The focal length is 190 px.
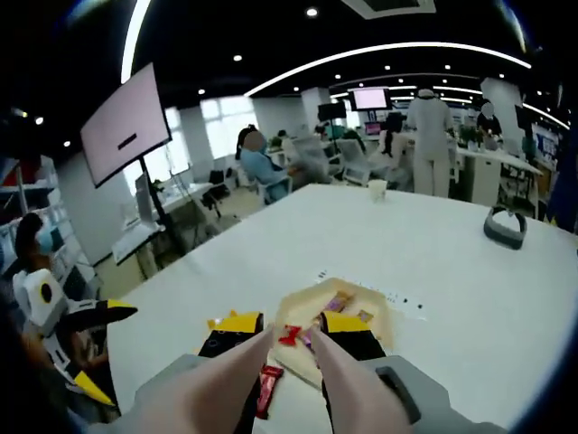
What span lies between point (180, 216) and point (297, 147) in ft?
6.028

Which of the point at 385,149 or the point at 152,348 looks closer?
the point at 152,348

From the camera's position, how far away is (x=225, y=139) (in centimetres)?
456.7

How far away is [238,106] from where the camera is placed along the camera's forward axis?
4.596 m

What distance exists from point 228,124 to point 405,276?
5443mm

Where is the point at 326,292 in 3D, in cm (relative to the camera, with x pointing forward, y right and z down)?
(36.2, 6.8, 13.7)

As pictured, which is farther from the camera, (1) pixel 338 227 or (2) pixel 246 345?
(1) pixel 338 227

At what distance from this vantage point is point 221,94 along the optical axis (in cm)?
413.2

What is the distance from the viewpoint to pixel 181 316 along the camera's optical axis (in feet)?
1.210

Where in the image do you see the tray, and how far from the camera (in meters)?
[379, 312], 0.287 meters

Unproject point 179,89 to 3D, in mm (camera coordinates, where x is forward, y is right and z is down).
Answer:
(2800, -2424, -2893)

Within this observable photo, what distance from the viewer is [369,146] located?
196.5 centimetres

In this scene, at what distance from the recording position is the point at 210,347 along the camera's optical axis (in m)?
0.062

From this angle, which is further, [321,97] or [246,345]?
[321,97]

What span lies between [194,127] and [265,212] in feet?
14.915

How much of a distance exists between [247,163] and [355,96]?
1.833 metres

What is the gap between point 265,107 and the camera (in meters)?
5.095

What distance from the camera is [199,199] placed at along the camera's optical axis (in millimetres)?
2081
